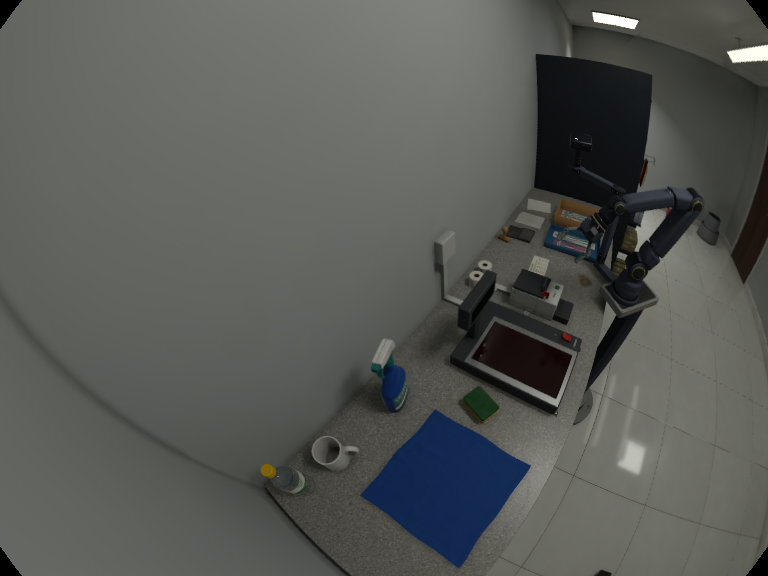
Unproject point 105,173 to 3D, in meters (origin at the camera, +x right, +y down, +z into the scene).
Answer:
(-0.349, -0.144, 0.202)

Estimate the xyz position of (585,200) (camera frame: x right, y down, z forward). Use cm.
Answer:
(140.5, -61.0, 152.5)

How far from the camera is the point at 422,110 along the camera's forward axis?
60.8 centimetres

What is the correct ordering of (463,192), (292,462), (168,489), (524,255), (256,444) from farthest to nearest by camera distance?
1. (524,255)
2. (463,192)
3. (292,462)
4. (256,444)
5. (168,489)

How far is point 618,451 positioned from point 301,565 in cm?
181.7

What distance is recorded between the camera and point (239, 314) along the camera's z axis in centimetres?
44.3

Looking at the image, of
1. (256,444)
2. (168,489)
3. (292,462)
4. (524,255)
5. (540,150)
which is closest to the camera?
(168,489)

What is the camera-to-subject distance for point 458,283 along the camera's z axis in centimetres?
111.7

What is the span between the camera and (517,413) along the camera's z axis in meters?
0.678

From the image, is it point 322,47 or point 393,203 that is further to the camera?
point 393,203

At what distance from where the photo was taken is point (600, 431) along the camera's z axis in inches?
47.71

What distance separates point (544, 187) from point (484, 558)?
209.7 cm

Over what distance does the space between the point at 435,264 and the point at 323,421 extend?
0.620m

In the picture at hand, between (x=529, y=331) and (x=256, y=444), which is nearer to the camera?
(x=256, y=444)

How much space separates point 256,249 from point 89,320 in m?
0.302

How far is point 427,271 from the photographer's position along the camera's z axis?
2.971 feet

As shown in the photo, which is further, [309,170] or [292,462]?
[292,462]

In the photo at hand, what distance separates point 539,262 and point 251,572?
1390 millimetres

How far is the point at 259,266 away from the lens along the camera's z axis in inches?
17.53

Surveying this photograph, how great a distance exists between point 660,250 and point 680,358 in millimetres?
1837

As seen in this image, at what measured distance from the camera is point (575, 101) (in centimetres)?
116.2

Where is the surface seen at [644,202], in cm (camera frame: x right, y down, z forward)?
(74.8, -24.5, 52.5)

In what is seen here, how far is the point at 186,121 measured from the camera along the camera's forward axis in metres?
0.262
